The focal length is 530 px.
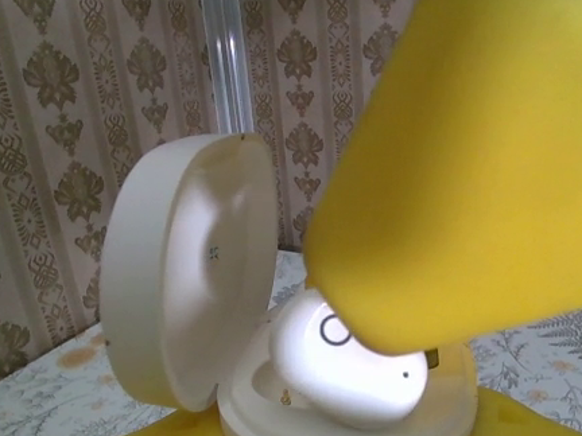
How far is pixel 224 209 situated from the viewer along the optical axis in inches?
3.62

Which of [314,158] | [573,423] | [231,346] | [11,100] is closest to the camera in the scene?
[231,346]

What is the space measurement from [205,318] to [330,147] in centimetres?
73.5

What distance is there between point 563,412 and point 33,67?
63.2cm

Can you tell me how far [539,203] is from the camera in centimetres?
3.6

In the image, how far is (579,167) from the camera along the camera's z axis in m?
0.034

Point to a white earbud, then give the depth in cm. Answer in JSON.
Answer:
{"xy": [352, 368], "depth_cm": 6.2}

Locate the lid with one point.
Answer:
(183, 267)

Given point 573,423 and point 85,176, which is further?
point 85,176

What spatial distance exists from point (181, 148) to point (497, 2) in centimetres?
4.9

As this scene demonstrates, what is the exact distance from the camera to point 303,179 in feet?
2.780

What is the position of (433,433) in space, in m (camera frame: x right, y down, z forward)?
(0.018, 0.028, 0.064)

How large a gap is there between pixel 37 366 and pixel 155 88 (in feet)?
1.257

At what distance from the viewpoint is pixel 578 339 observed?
523mm

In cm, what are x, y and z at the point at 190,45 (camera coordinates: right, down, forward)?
(-14.5, -25.2, 78.9)

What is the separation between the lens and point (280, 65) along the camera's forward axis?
0.803 meters

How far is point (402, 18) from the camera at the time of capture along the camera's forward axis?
687mm

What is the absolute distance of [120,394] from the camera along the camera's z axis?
525 millimetres

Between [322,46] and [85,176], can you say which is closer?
[85,176]
